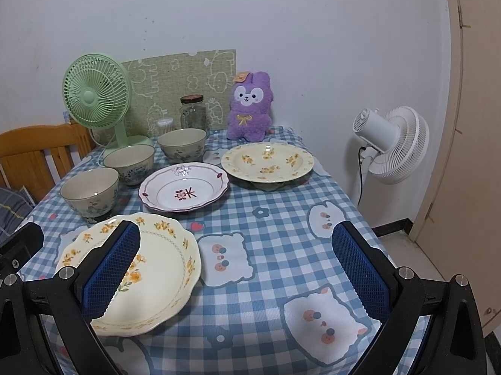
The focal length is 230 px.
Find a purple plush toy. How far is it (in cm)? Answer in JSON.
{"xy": [248, 120], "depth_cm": 67.0}
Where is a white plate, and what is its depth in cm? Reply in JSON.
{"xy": [180, 188], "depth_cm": 46.8}
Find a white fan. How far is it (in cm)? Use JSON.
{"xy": [397, 138], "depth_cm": 63.1}
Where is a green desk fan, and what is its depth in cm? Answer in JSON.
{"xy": [96, 88], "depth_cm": 49.1}
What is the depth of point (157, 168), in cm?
56.6
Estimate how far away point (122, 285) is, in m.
0.24
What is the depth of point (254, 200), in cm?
42.7
